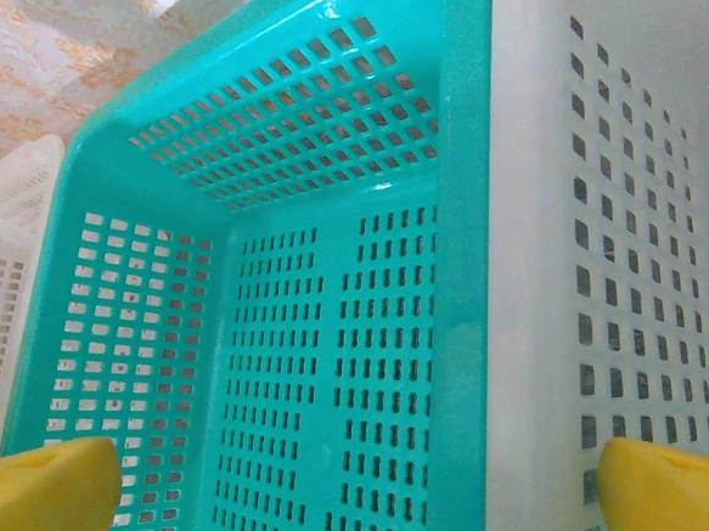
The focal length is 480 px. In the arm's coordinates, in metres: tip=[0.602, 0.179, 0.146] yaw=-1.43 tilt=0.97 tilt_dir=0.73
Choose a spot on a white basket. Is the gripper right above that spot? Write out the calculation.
White basket: at (6, 201)
Going straight down, the gripper lands at: (549, 444)
Gap right in the image ≈ -0.392 m
Gap up in the image ≈ 0.188 m
Image right, in the arm's axes = (cos(yaw), sin(yaw)) = (cos(-1.43), sin(-1.43)) = (0.140, -0.990)
Image up, in the arm's axes = (-sin(yaw), cos(yaw)) = (0.990, 0.140)
Move = gap right × image right + gap up × image up = -0.392 × (0.140, -0.990) + 0.188 × (0.990, 0.140) = (0.131, 0.414) m
New position = tip + move = (0.602, 0.179) + (0.131, 0.414) = (0.733, 0.593) m
Distance to move = √(0.131² + 0.414²) = 0.434 m
Lined up (within 0.02 m)? 0.434 ≥ 0.02, so no
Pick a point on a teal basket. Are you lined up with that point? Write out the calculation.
Teal basket: at (258, 312)
Going straight down, the gripper lands at: (549, 444)
Gap right in the image ≈ -0.165 m
Gap up in the image ≈ 0.075 m
Image right, in the arm's axes = (cos(yaw), sin(yaw)) = (cos(-1.43), sin(-1.43)) = (0.140, -0.990)
Image up, in the arm's axes = (-sin(yaw), cos(yaw)) = (0.990, 0.140)
Move = gap right × image right + gap up × image up = -0.165 × (0.140, -0.990) + 0.075 × (0.990, 0.140) = (0.051, 0.174) m
New position = tip + move = (0.602, 0.179) + (0.051, 0.174) = (0.653, 0.353) m
Distance to move = √(0.051² + 0.174²) = 0.181 m
Lined up (within 0.02 m)? 0.181 ≥ 0.02, so no
